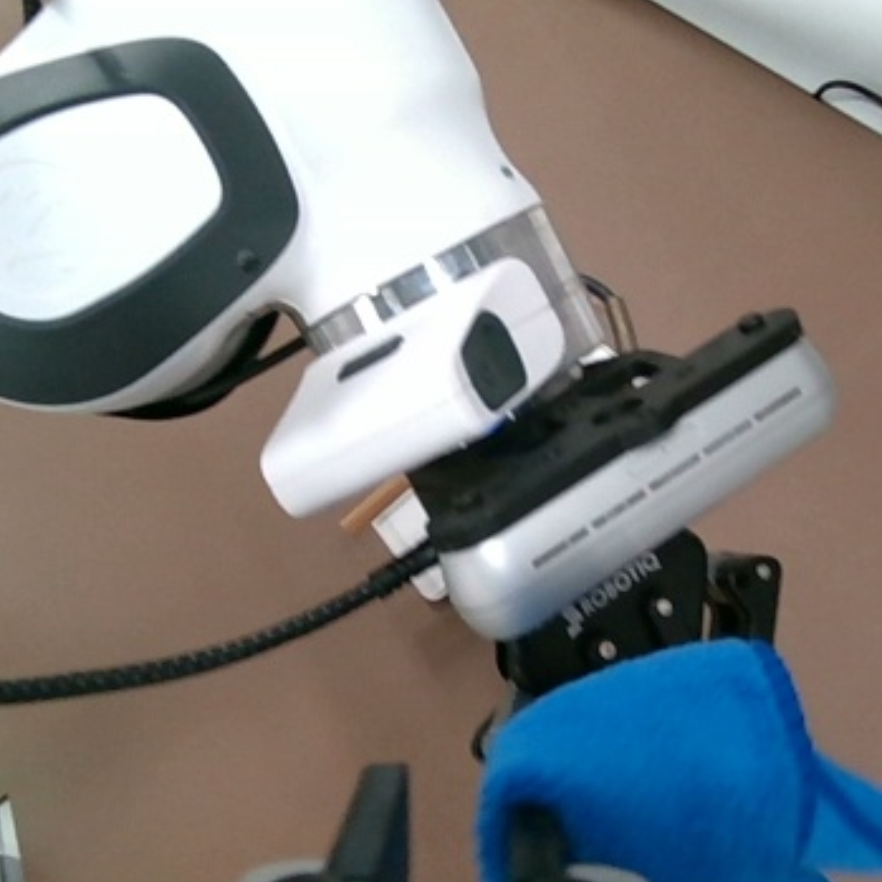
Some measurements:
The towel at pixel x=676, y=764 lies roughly 3.8 cm from the fingertips.
